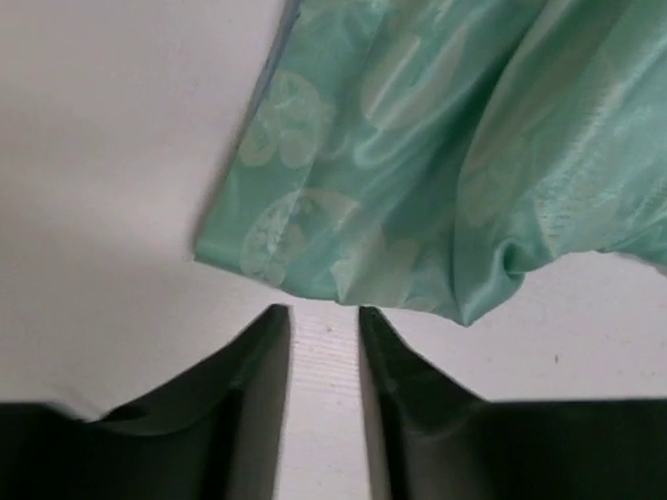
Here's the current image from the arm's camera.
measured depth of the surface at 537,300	242 millimetres
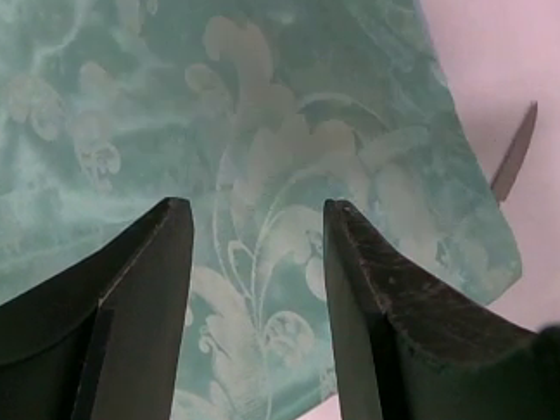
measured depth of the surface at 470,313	84 millimetres
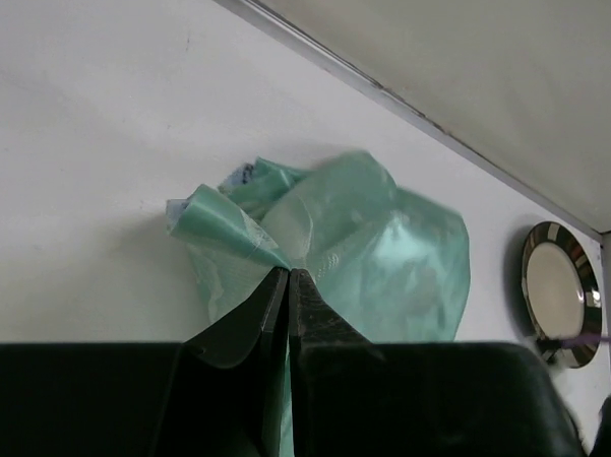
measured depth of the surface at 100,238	307 millimetres
